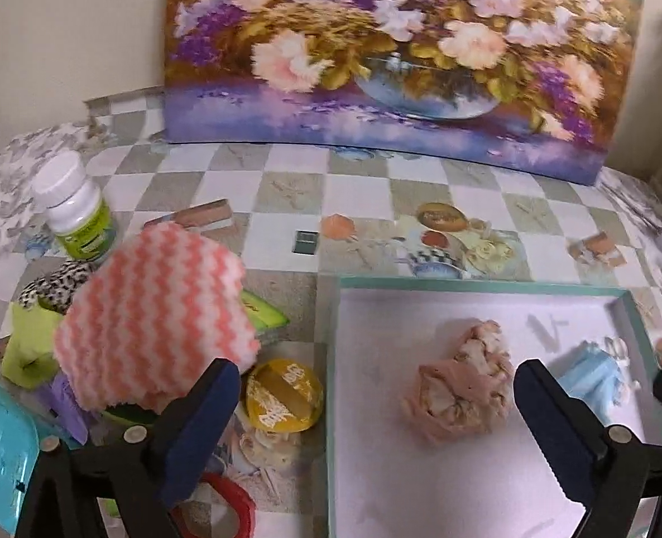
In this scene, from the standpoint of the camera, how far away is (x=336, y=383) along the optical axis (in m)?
0.222

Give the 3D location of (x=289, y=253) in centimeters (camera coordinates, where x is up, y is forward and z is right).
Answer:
(1.3, 28.8, -3.5)

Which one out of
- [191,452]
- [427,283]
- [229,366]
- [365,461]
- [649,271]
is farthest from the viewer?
[649,271]

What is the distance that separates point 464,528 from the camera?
16.2 cm

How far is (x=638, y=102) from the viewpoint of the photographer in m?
0.346

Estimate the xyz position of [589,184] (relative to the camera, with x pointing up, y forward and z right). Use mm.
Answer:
(124, 378, 367)

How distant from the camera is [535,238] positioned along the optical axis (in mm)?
310

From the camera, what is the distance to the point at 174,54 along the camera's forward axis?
12.12 inches

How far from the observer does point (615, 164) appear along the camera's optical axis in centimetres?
43.6

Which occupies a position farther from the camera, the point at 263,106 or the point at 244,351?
the point at 263,106

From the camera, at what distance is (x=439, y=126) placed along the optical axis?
1.165 ft

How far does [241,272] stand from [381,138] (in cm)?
24.6

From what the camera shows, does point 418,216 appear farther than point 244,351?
Yes

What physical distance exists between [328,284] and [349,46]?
0.250 metres

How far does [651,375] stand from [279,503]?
328 mm

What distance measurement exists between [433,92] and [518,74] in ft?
0.355

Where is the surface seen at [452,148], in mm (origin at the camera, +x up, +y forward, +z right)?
(144, 370, 141)

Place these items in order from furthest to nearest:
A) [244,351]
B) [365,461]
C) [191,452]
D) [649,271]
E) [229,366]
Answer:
[649,271] → [365,461] → [244,351] → [229,366] → [191,452]

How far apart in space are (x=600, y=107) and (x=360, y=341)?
1.401 ft

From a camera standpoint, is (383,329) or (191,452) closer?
(191,452)

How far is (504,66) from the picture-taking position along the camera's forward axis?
30.2 cm

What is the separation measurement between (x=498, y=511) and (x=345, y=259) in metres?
0.230

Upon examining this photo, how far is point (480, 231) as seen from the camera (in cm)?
31.2
